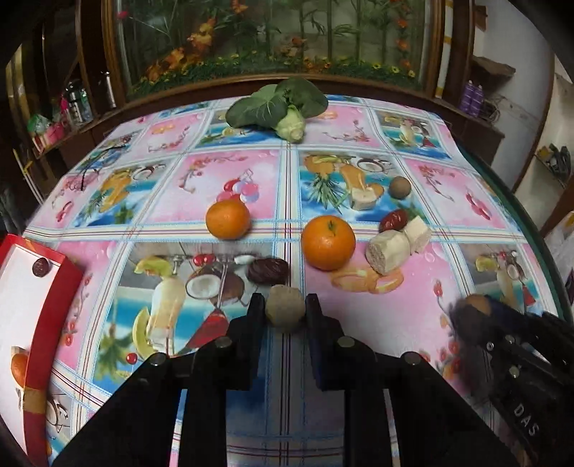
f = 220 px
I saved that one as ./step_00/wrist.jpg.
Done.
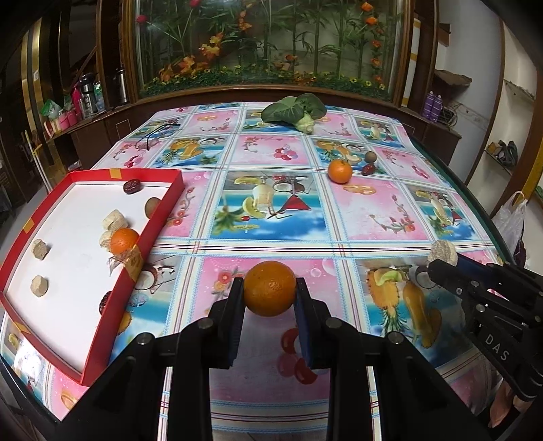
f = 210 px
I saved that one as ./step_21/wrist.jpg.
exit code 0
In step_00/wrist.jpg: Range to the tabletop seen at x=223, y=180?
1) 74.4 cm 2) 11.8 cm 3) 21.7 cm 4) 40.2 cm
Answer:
3
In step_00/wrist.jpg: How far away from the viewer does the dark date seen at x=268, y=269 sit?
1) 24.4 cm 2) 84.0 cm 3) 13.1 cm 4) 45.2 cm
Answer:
3
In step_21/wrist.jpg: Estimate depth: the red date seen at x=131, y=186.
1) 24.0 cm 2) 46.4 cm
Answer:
1
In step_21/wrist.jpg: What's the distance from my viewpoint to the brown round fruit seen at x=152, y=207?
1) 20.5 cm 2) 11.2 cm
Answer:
1
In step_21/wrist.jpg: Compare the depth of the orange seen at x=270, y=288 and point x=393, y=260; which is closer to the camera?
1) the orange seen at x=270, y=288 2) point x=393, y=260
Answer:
1
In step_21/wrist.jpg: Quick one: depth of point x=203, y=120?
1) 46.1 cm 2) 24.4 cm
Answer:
1
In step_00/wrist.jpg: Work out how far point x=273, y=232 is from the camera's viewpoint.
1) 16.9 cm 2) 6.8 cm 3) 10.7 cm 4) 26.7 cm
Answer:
1
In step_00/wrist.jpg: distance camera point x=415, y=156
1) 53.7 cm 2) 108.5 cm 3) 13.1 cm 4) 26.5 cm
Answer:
4
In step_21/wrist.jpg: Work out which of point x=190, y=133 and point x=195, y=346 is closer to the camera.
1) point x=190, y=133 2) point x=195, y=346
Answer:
2
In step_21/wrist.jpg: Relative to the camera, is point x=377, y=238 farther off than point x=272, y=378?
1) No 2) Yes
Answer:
2
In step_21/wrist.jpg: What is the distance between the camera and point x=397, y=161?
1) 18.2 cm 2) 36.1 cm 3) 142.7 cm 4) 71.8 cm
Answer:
2
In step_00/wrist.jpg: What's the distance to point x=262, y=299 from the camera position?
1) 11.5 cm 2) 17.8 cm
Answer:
1
